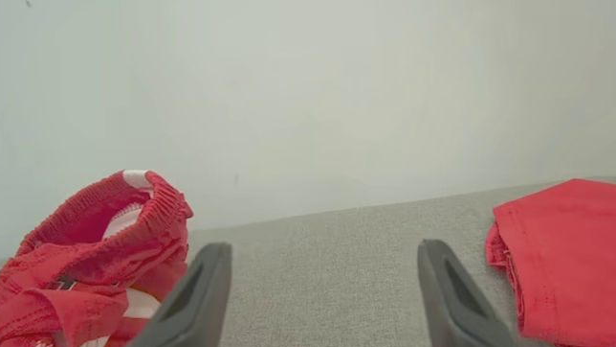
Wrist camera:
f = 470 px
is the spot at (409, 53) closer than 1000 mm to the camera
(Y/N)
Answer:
Y
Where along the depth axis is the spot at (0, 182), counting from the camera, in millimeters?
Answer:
651 mm
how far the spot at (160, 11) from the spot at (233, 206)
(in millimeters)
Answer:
245 mm
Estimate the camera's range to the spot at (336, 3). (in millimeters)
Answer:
564 mm
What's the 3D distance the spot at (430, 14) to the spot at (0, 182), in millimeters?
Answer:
590 mm
